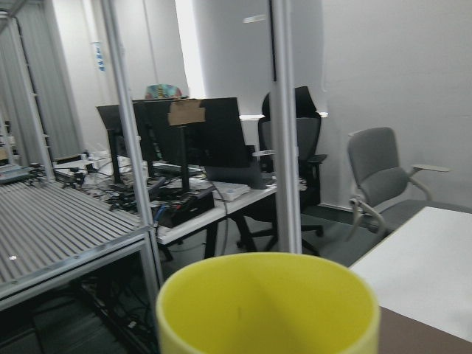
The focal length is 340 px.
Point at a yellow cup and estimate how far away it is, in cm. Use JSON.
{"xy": [246, 302], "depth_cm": 14.3}
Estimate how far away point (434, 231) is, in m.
1.045
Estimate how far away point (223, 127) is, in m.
1.398
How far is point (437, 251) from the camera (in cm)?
93.8
